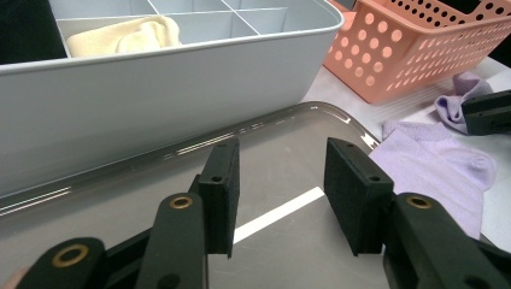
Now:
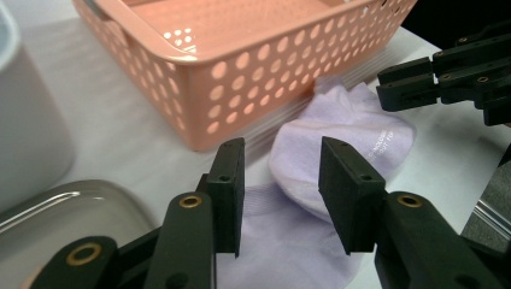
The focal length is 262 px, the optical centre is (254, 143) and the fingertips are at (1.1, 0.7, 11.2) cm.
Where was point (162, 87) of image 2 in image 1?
[367, 55]
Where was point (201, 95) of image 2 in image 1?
[402, 60]
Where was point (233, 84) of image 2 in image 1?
[418, 57]
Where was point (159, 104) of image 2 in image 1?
[348, 70]
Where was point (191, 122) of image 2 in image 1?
[380, 79]
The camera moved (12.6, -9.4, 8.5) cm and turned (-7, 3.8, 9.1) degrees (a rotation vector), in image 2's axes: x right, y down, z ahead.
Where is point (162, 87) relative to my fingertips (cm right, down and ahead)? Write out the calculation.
Same point in image 1: (367, 55)
Lens distortion: small
With the camera's turn undone = (367, 55) rotated by (7, -3.8, -9.1) degrees = (334, 4)
Shift in x = 334 - 162 = 172 px
Pixels from centre = 334 - 254 = 80 px
Depth = (focal length * move right - pixels from centre * move ahead) / shift = (262 * 12.6 - 80 * 8.5) / 172 = (3301.2 - 680) / 172 = 2621.2 / 172 = 15.2 cm
Right of the camera = (x - centre x) * depth / focal length = (162 - 254) * 15.2 / 262 = -5.3 cm
Down from the camera = (y - centre y) * depth / focal length = (87 - 143) * 15.2 / 262 = -3.2 cm
From the fingertips = (right, down, depth) - fingertips = (-5.3, -3.2, 15.2) - (1.1, 0.7, 11.2) = (-6.4, -3.9, 4.0) cm
Between the fingers? no
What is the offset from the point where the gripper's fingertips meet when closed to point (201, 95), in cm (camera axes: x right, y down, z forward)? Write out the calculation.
Same point in image 1: (402, 60)
Lens distortion: small
With the camera's turn undone = (402, 60) rotated by (7, -3.8, -9.1) degrees = (369, 5)
Shift in x = 369 - 201 = 168 px
Pixels from centre = 369 - 254 = 115 px
Depth = (focal length * move right - pixels from centre * move ahead) / shift = (262 * 12.6 - 115 * 8.5) / 168 = (3301.2 - 977.5) / 168 = 2323.7 / 168 = 13.8 cm
Right of the camera = (x - centre x) * depth / focal length = (201 - 254) * 13.8 / 262 = -2.8 cm
Down from the camera = (y - centre y) * depth / focal length = (95 - 143) * 13.8 / 262 = -2.5 cm
From the fingertips = (right, down, depth) - fingertips = (-2.8, -2.5, 13.8) - (1.1, 0.7, 11.2) = (-3.9, -3.2, 2.6) cm
Between the fingers? no
